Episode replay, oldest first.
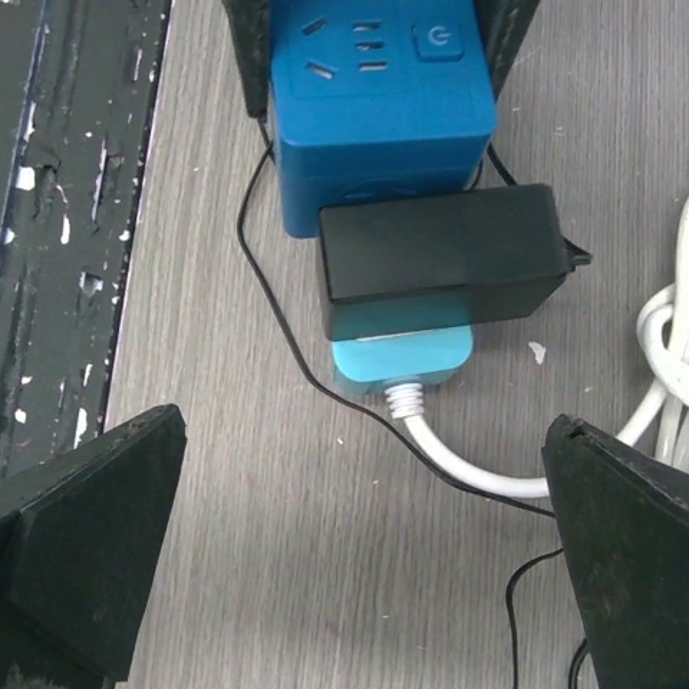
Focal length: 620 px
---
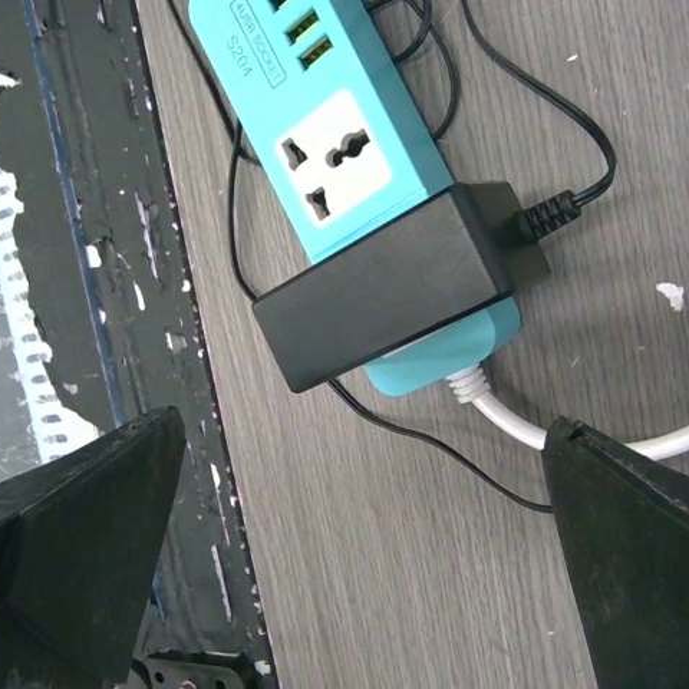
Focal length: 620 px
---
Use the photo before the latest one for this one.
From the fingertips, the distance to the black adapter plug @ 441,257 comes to 5.6 cm.
